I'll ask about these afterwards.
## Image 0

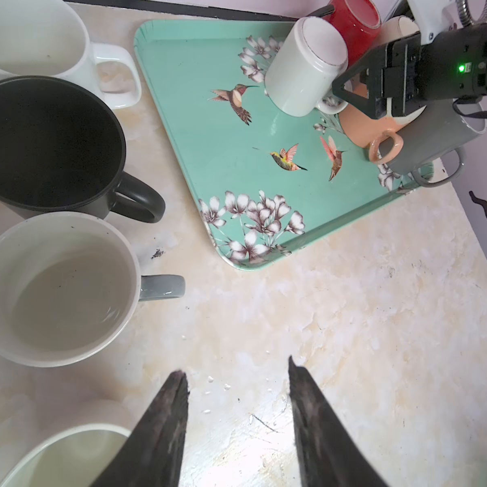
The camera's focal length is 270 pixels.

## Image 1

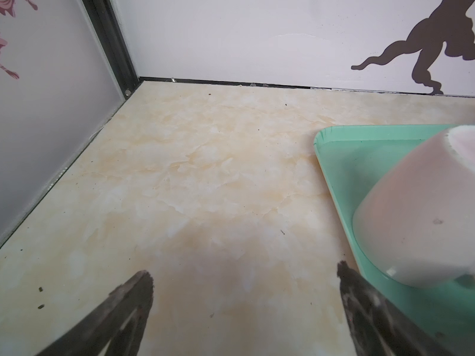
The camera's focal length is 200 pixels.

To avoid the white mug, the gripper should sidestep left.
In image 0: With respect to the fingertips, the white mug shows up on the left side of the frame.
